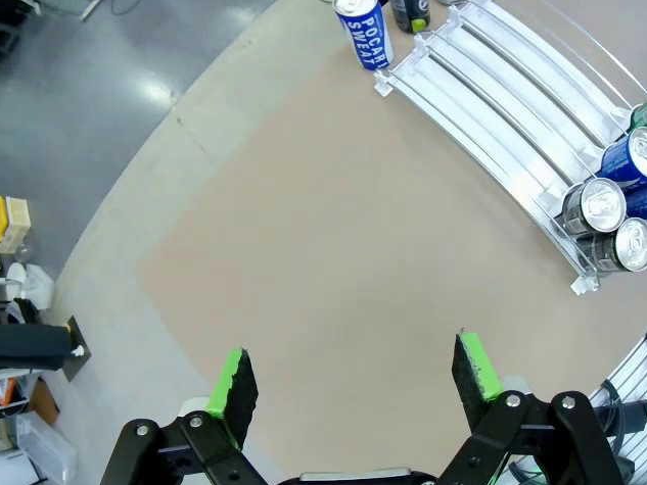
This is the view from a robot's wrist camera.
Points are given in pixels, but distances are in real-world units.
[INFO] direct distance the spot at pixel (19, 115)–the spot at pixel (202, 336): 3.2 metres
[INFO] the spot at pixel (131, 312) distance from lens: 1.7 metres
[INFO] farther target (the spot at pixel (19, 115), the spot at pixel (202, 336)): the spot at pixel (19, 115)
